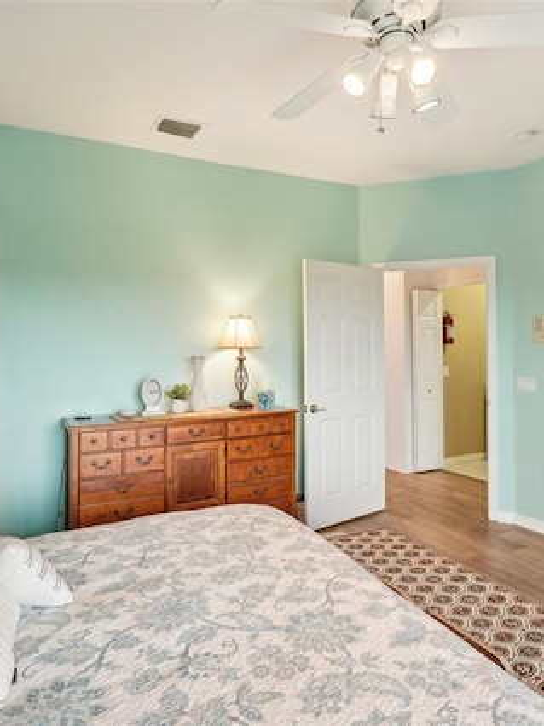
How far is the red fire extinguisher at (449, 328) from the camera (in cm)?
592.2
